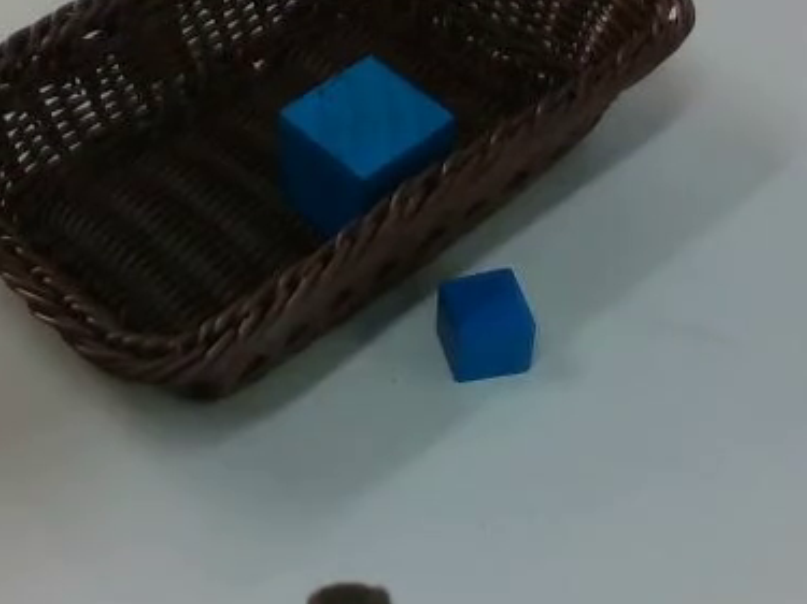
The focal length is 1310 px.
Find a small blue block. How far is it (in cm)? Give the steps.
Position in the image: (487, 327)
Edge pixels: (475, 274), (496, 375)
Span in the image = sqrt((496 - 475)**2 + (375 - 274)**2) = 103 px
True span ~ 3.9 cm
Depth = focal length * true span / span in the image = 1310 * 3.9 / 103 = 49.6 cm
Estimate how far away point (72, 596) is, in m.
0.451
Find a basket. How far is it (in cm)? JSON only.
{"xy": [100, 155], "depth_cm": 57.9}
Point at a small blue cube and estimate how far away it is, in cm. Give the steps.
Position in the image: (362, 132)
Edge pixels: (284, 189), (421, 91)
Span in the image = sqrt((421 - 284)**2 + (189 - 91)**2) = 168 px
True span ~ 6.8 cm
Depth = focal length * true span / span in the image = 1310 * 6.8 / 168 = 53.0 cm
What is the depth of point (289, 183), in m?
0.539
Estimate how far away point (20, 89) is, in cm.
54.9
